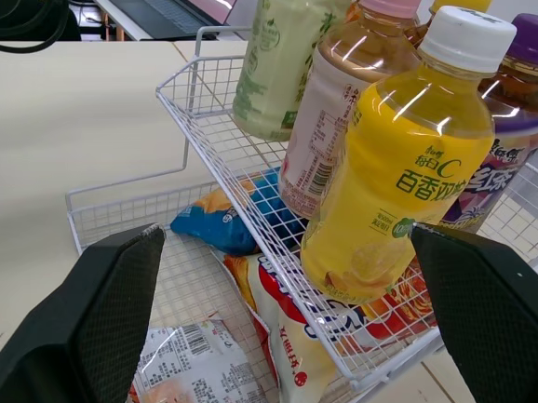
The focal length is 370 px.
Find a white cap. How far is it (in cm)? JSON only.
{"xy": [468, 40], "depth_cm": 13.4}
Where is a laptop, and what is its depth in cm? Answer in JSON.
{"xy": [195, 3], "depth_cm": 102.3}
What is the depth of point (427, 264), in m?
0.095
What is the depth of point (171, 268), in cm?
35.8
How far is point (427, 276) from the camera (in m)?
0.095
